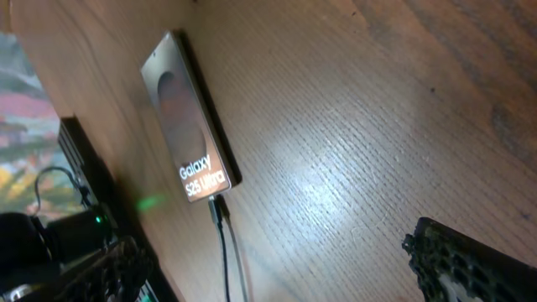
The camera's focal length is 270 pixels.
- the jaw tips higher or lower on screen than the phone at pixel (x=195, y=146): lower
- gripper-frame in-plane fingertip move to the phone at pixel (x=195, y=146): 7.0 centimetres left, 3.6 centimetres down
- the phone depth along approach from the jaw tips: 17.1 centimetres
